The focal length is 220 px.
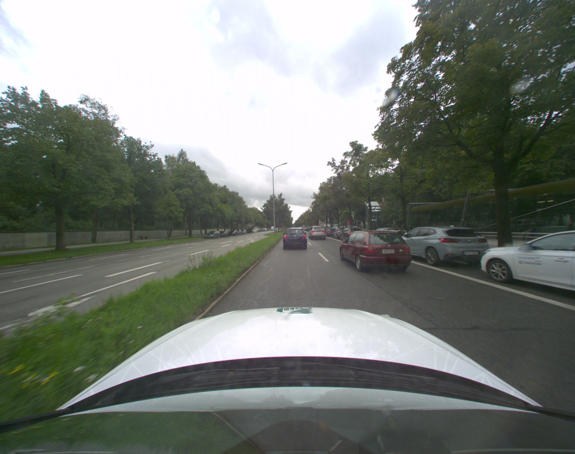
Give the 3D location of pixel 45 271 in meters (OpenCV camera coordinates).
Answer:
(-10.84, 1.98, 9.49)

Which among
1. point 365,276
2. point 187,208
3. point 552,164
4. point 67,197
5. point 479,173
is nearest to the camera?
point 365,276

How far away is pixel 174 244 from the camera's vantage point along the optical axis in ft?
91.9

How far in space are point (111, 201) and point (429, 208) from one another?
111 ft

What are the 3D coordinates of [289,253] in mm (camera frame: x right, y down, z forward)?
(-130, 1581, 12370)

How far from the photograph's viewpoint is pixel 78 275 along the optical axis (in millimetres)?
7833

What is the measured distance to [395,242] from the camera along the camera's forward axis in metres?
7.68

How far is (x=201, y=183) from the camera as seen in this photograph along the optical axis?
39.4 meters

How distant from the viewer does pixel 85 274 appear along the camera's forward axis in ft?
27.2

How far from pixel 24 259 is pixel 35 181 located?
6904mm

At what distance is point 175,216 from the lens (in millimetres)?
32889

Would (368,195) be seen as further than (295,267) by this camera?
Yes

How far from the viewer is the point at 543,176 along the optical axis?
20537mm

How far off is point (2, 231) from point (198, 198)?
858 inches

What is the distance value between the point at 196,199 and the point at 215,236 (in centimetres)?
841

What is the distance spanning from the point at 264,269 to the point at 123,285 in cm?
413

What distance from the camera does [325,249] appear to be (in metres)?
14.7

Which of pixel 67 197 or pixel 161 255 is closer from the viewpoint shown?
pixel 161 255

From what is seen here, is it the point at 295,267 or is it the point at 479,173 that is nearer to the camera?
the point at 295,267

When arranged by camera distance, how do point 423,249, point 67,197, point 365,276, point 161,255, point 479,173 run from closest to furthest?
1. point 365,276
2. point 423,249
3. point 479,173
4. point 161,255
5. point 67,197

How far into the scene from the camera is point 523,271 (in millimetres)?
5177

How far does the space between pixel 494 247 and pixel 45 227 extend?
135ft

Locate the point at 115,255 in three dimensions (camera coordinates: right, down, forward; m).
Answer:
(-12.87, 2.15, 15.68)
